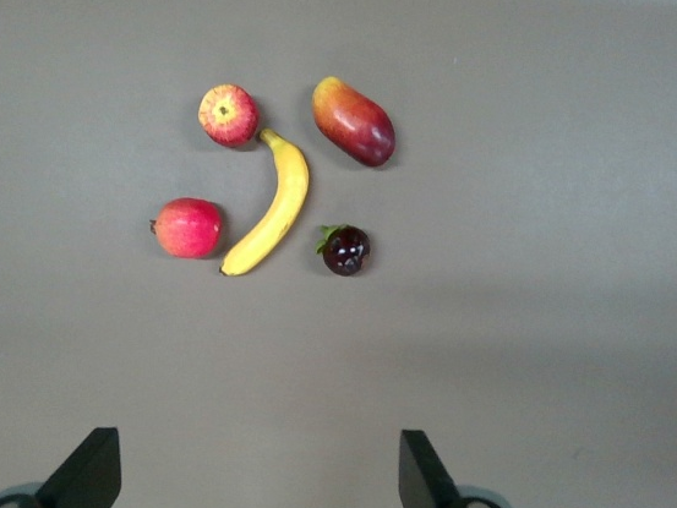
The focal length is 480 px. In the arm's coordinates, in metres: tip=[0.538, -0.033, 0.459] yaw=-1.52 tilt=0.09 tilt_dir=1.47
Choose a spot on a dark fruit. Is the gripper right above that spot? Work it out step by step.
Dark fruit: at (343, 245)
Spot straight below the gripper: (313, 295)
Offset right in the picture ≈ 0.038 m
Offset up in the picture ≈ 0.066 m
Picture right, in the arm's axes = (cos(yaw), sin(yaw)) = (cos(-1.52), sin(-1.52)) = (0.051, -0.999)
Picture up, in the arm's axes = (-sin(yaw), cos(yaw)) = (0.999, 0.051)
Move = offset right × picture right + offset up × picture up = 0.038 × (0.051, -0.999) + 0.066 × (0.999, 0.051) = (0.068, -0.035) m
New position = tip + move = (0.538, -0.033) + (0.068, -0.035) = (0.606, -0.068) m
Length of the move = √(0.068² + (-0.035)²) = 0.076 m
Lined up (within 0.02 m)? 0.076 ≥ 0.02, so no
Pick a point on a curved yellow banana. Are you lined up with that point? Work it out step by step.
Curved yellow banana: at (267, 233)
Spot straight below the gripper: (313, 295)
Offset right in the picture ≈ -0.054 m
Offset up in the picture ≈ 0.082 m
Picture right, in the arm's axes = (cos(yaw), sin(yaw)) = (cos(-1.52), sin(-1.52)) = (0.051, -0.999)
Picture up, in the arm's axes = (-sin(yaw), cos(yaw)) = (0.999, 0.051)
Move = offset right × picture right + offset up × picture up = -0.054 × (0.051, -0.999) + 0.082 × (0.999, 0.051) = (0.079, 0.058) m
New position = tip + move = (0.538, -0.033) + (0.079, 0.058) = (0.617, 0.025) m
Length of the move = √(0.079² + 0.058²) = 0.098 m
Lined up (within 0.02 m)? 0.098 ≥ 0.02, so no
